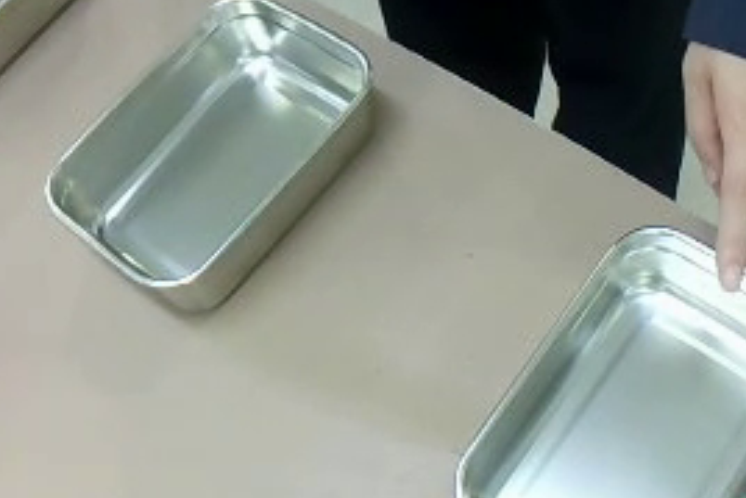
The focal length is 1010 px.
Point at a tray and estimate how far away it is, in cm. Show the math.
Pixel: (201, 168)
Opposite edges: (115, 261), (321, 31)
Size in pixels = √((321 - 115)² + (261 - 31)²) = 309 px
Actual size ≈ 18.9 cm
Distance from the camera = focal length × actual size / size in pixels = 1010 × 18.9 / 309 = 61.8 cm
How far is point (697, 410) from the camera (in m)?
0.517
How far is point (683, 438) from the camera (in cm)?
51.2
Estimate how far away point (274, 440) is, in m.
0.545
